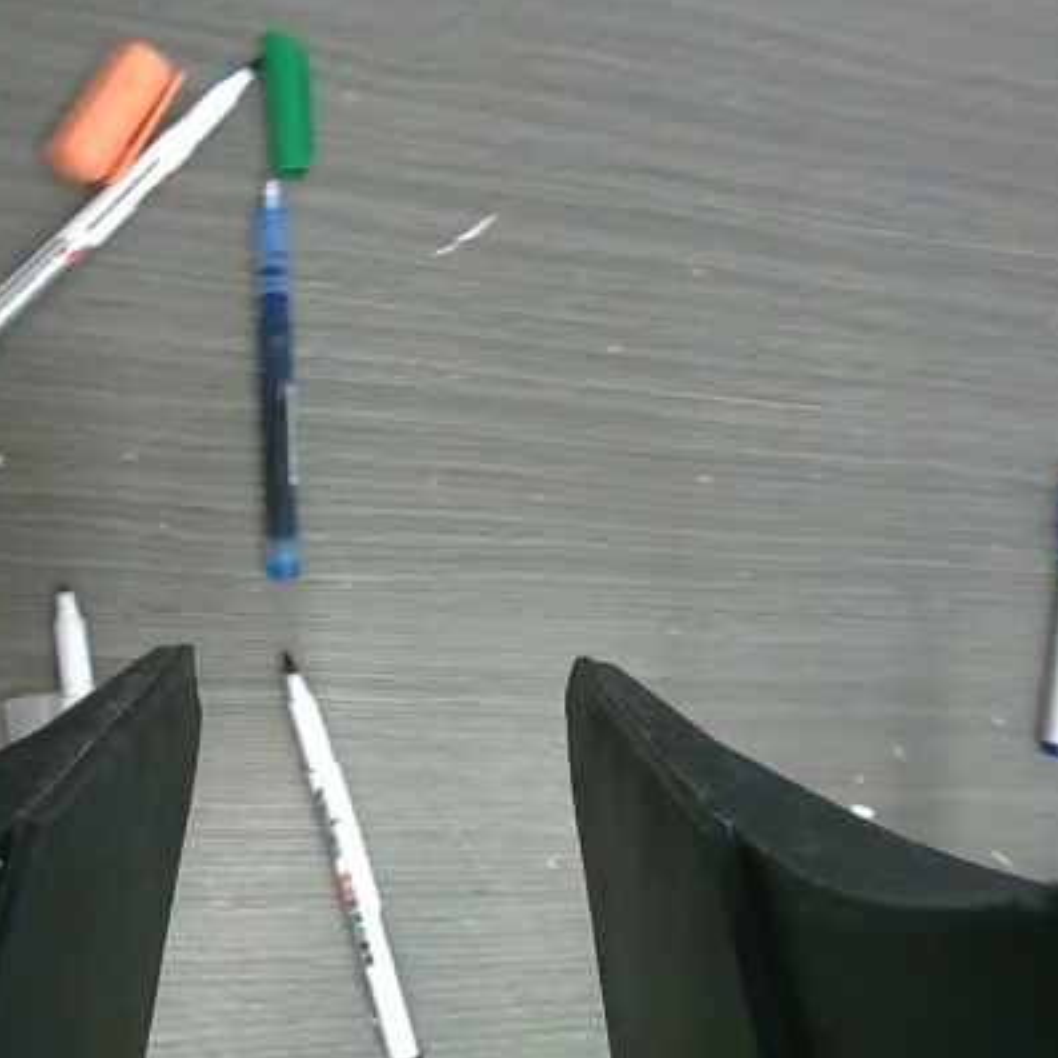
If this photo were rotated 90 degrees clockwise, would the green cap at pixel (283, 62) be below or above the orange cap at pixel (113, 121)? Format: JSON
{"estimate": "below"}

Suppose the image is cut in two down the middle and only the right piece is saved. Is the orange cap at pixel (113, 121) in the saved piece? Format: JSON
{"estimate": "no"}

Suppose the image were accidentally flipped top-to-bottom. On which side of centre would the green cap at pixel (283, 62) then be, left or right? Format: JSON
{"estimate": "left"}

